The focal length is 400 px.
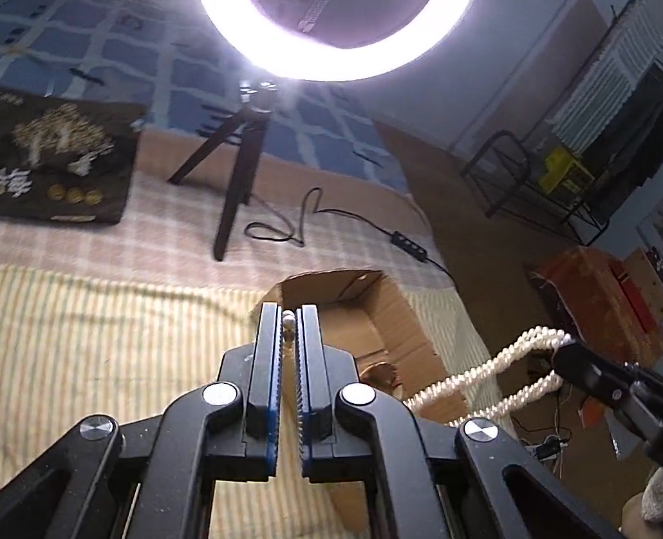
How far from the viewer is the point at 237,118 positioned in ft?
1.287

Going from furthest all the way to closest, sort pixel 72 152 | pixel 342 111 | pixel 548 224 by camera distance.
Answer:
pixel 548 224, pixel 342 111, pixel 72 152

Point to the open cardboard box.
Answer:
[387, 318]

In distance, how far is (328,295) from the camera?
1.538 feet

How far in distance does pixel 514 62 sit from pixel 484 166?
2.405ft

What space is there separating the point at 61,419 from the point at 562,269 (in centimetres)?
189.3

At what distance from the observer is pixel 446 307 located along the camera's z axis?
614 millimetres

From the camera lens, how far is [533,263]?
1945 mm

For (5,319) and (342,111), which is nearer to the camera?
(5,319)

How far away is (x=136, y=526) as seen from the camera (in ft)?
0.148

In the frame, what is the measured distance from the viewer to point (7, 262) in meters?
0.284

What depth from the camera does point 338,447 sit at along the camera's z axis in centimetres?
7.6

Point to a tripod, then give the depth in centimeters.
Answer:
[235, 196], 42.2 centimeters

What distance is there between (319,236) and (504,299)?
1220mm

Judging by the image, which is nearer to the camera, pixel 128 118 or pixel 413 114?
pixel 128 118

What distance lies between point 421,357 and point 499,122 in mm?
2187

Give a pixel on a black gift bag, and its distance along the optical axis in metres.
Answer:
(26, 157), 0.275 metres

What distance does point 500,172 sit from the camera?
2.456 meters

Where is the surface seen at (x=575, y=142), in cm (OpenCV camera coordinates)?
(141.9, -65.6, 187.4)

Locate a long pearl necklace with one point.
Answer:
(487, 370)

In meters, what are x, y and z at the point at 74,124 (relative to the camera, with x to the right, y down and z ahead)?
(-0.223, -0.122, 0.278)
